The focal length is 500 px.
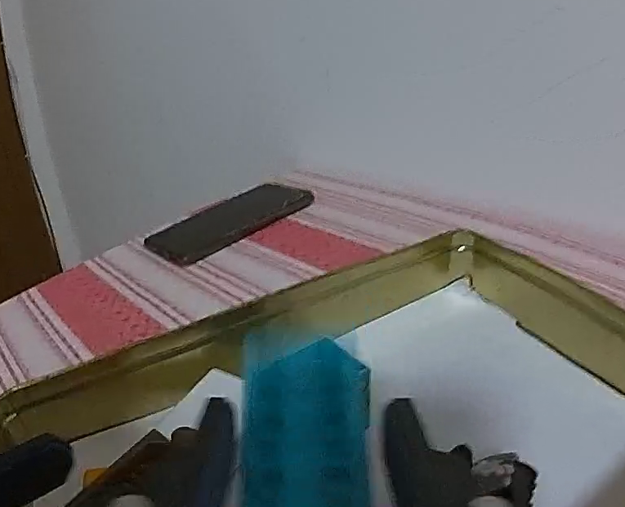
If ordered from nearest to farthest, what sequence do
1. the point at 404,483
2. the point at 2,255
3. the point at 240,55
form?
the point at 404,483 < the point at 240,55 < the point at 2,255

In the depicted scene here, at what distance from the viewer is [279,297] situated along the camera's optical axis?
26.5 cm

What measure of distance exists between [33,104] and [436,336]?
54.83 inches

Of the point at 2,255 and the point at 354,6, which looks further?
the point at 2,255

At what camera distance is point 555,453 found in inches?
7.86

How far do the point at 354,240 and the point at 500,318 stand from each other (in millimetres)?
167

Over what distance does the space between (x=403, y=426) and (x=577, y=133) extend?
13.40 inches

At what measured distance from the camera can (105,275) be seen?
1.348 feet

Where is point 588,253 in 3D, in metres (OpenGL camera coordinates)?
(0.225, 0.003, -0.368)

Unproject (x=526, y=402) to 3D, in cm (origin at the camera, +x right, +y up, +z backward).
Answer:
(10.9, -7.4, -23.1)

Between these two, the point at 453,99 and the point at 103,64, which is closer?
the point at 453,99

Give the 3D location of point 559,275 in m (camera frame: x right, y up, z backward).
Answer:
(0.131, -0.010, -0.246)

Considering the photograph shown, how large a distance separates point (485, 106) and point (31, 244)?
4.595 ft

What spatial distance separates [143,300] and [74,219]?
1.184 metres

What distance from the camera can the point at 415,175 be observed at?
0.493 metres

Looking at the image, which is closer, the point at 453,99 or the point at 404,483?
the point at 404,483

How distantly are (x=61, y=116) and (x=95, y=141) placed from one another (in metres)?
0.217

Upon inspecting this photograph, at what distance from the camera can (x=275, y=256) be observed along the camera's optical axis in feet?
1.350

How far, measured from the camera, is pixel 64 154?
4.079 ft

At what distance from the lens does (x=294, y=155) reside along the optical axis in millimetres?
610

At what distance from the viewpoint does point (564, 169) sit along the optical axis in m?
0.375

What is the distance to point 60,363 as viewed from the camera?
30.4cm

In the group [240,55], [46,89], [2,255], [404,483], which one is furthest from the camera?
[2,255]
